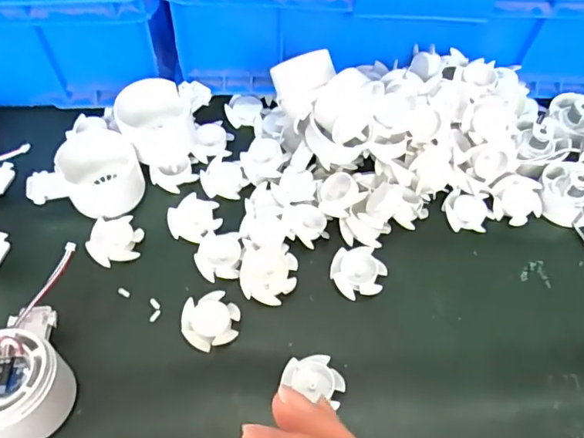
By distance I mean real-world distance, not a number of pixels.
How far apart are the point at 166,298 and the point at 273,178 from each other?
13.0 centimetres

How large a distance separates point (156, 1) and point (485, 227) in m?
0.319

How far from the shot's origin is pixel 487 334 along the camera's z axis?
14.40 inches

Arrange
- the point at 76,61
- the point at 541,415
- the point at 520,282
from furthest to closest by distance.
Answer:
the point at 76,61
the point at 520,282
the point at 541,415

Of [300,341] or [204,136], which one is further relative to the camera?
[204,136]

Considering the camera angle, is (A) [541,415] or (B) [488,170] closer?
(A) [541,415]

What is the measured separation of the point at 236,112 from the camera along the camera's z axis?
472 millimetres

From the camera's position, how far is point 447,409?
1.089ft

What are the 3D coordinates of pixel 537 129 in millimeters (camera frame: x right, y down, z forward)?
(216, -79, 439)

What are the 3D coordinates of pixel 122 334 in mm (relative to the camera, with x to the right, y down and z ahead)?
(-121, 82, 364)

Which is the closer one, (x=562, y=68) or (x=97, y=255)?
(x=97, y=255)

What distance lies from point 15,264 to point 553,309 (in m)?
0.409

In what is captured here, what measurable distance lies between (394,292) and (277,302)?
0.090 metres

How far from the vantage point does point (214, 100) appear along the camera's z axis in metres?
0.492

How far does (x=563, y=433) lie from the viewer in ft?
1.077

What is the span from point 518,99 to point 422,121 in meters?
0.125

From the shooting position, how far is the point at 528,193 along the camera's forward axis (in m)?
0.410

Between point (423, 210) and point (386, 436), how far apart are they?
0.180 metres

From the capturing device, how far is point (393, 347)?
0.361 meters

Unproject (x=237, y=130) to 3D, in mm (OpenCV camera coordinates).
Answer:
(-50, -82, 475)

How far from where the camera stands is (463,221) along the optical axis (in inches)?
16.06

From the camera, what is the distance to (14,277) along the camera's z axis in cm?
38.9

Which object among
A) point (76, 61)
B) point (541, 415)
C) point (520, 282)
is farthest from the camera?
point (76, 61)
